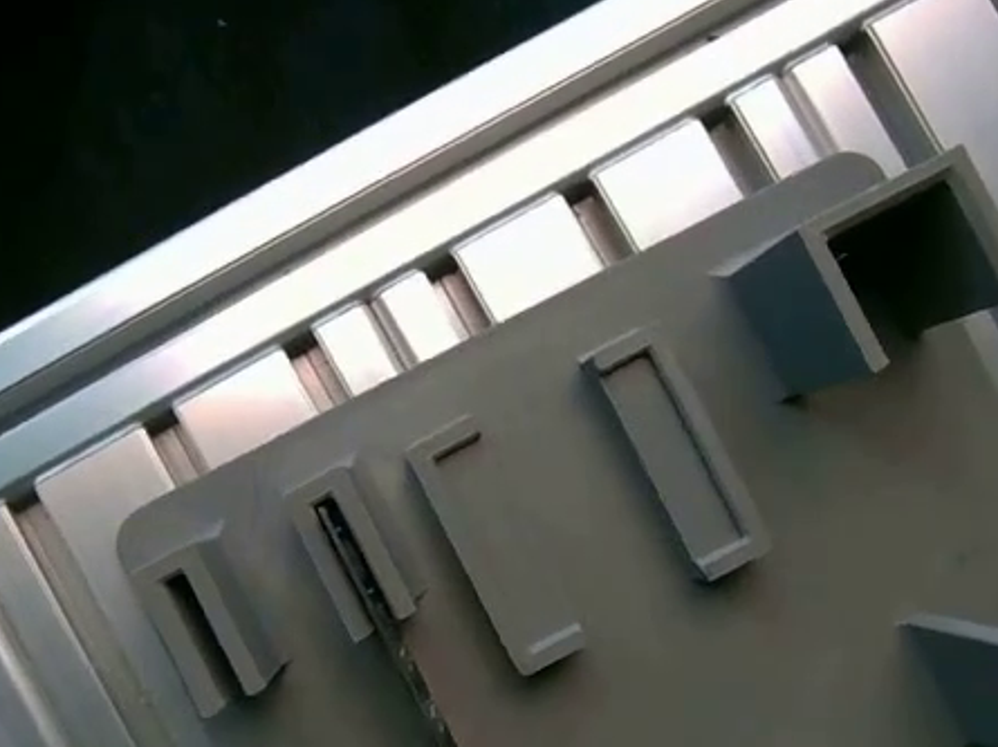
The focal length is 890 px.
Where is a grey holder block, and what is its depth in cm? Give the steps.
Location: (689, 467)
Endpoints: (619, 340), (739, 563)
Apparent size = √((739 - 619)² + (563 - 340)²) = 253 px
Actual size ≈ 5.7 cm
Depth = focal length × actual size / apparent size = 890 × 5.7 / 253 = 20.1 cm
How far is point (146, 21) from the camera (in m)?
1.08
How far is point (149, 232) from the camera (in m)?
1.06
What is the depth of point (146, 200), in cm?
106.5
